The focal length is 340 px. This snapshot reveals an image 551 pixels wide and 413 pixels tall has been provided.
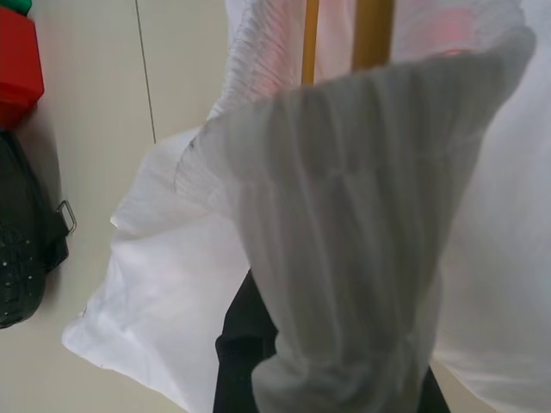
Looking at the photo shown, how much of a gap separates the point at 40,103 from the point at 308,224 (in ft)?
1.441

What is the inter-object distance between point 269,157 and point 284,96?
0.015 metres

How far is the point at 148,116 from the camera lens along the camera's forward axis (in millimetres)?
270

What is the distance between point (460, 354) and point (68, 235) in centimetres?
35.4

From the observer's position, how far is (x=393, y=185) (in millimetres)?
76

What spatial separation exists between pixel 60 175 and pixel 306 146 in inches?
14.36

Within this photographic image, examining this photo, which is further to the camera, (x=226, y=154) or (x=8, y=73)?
(x=8, y=73)

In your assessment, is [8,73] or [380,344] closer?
[380,344]

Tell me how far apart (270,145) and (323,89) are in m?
0.017

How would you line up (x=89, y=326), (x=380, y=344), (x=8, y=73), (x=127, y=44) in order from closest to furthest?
(x=380, y=344)
(x=89, y=326)
(x=127, y=44)
(x=8, y=73)

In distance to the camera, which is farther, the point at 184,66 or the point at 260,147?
the point at 184,66

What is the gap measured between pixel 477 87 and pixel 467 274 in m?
0.064

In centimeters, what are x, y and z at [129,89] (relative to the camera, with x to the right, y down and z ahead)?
(-12.4, -10.1, 28.6)

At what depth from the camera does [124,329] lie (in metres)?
0.208

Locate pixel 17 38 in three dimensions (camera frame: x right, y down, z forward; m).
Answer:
(-0.289, -0.190, 0.375)

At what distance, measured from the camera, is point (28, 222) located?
0.315 m

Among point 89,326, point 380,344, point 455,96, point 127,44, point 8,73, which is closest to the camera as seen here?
point 380,344

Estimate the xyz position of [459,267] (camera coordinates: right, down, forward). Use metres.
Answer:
(0.065, 0.021, 0.121)

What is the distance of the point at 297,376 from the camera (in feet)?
0.197

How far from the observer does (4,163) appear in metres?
0.300

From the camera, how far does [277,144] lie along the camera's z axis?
77 mm

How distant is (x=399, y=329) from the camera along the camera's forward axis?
2.55 inches

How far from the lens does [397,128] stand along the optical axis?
0.258 ft
